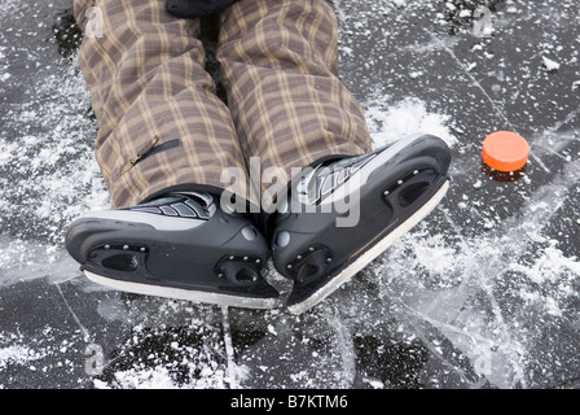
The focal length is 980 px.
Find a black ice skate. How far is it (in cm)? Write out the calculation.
Pixel: (175, 250)
Edge pixels: (66, 235), (263, 266)
Span in pixels = √((263 - 66)² + (266 - 235)²) = 199 px
Real span ≈ 27.1 cm
Distance = focal length · real span / span in pixels = 980 · 27.1 / 199 = 133.5 cm
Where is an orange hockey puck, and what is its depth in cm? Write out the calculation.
Pixel: (505, 151)
Edge pixels: (483, 148), (528, 153)
Span in pixels = √((528 - 483)² + (153 - 148)²) = 45 px
Real span ≈ 7.6 cm
Distance = focal length · real span / span in pixels = 980 · 7.6 / 45 = 165.5 cm
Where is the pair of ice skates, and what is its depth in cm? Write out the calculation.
Pixel: (294, 241)
Edge pixels: (84, 272), (444, 192)
Span in pixels = √((444 - 84)² + (272 - 192)²) = 369 px
Real span ≈ 50.4 cm
Distance = focal length · real span / span in pixels = 980 · 50.4 / 369 = 133.9 cm
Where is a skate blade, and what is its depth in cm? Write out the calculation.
Pixel: (181, 293)
Edge pixels: (86, 275), (275, 306)
Span in pixels = √((275 - 86)² + (306 - 275)²) = 192 px
Real span ≈ 27.4 cm
Distance = focal length · real span / span in pixels = 980 · 27.4 / 192 = 139.9 cm
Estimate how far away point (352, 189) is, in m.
1.306
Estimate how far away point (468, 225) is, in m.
1.568
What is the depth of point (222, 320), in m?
1.462
